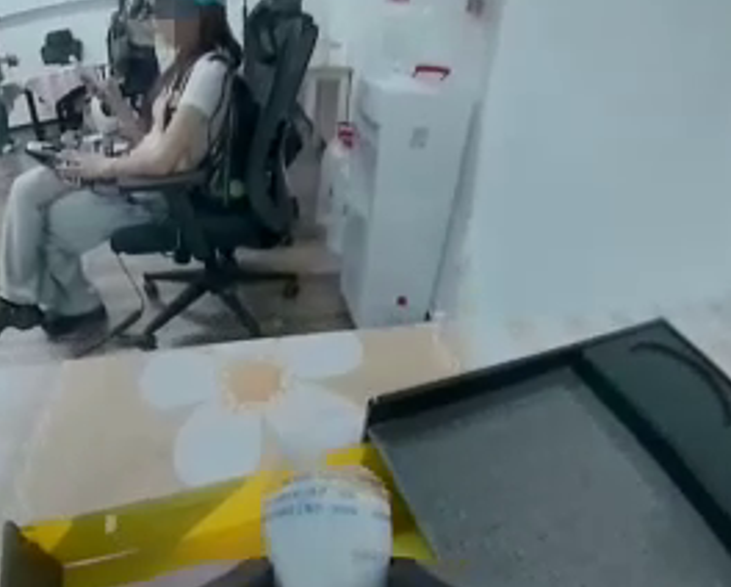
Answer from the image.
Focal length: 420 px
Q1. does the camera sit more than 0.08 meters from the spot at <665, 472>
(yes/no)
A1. Yes.

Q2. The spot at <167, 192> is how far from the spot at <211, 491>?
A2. 1.034 meters.

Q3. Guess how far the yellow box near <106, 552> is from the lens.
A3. 0.172 meters.

